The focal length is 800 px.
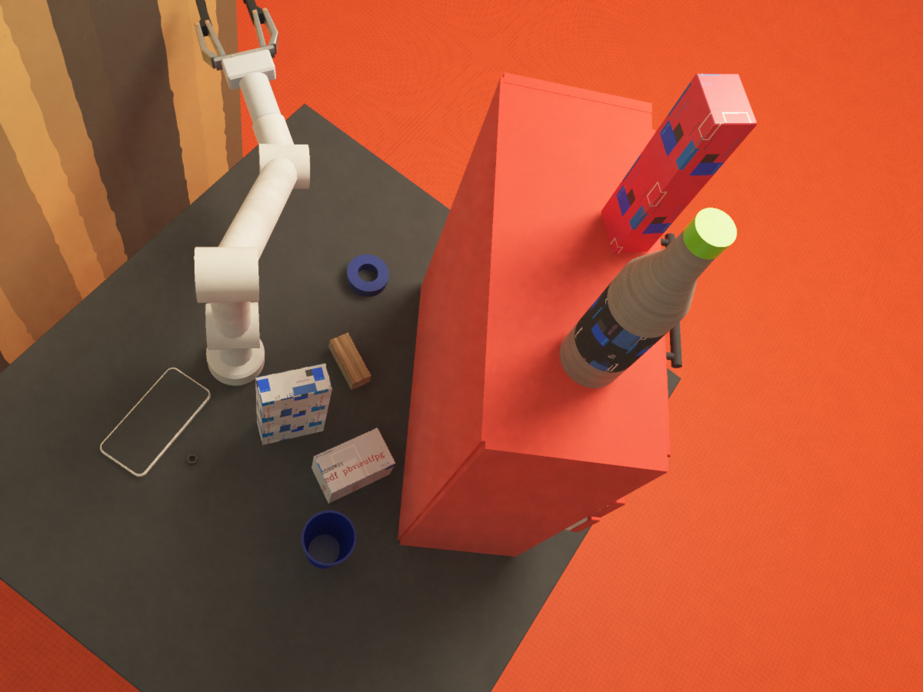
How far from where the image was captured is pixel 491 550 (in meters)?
1.120

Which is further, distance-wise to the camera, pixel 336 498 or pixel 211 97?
pixel 211 97

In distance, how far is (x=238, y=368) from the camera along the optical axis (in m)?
1.133

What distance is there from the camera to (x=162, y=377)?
1.131 meters

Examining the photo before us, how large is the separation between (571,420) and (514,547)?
0.425 m

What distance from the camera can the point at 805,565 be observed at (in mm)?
2277

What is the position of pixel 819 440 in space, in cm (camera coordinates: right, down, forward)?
(109.0, 28.9, 244.9)

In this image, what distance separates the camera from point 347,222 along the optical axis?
1.304 m

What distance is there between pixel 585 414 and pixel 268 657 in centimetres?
58.2

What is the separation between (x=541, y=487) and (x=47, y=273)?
0.972 m

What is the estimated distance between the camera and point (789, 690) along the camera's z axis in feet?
6.972

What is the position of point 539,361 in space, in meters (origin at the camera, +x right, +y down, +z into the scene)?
(0.071, 0.014, 0.729)

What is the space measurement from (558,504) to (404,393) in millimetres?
418

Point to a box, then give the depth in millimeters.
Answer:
(292,403), 1005 millimeters

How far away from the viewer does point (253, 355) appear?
114.5 centimetres

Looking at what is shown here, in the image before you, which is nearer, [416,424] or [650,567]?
[416,424]

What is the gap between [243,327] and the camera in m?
1.017

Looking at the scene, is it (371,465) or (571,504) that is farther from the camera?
(371,465)

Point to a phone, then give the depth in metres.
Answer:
(155,422), 1.105 metres
